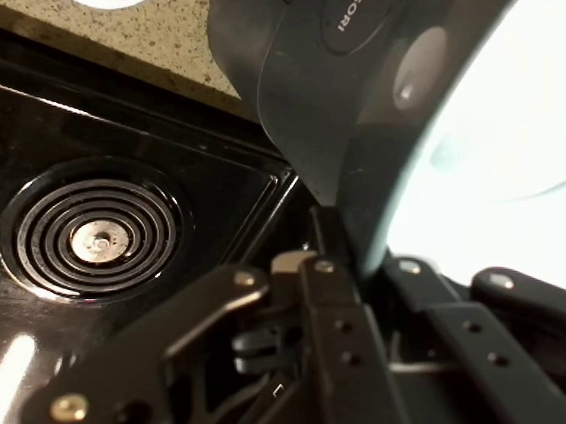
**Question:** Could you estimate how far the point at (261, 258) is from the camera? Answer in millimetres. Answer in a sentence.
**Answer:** The point at (261, 258) is at a depth of 609 millimetres.

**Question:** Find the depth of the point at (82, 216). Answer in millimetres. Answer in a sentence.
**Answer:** The depth of the point at (82, 216) is 511 millimetres.

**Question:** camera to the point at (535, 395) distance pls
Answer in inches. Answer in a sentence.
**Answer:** The distance between the lens and the point at (535, 395) is 3.3 inches.

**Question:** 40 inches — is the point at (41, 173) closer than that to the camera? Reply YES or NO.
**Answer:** YES

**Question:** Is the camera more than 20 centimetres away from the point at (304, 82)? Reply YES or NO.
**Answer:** YES

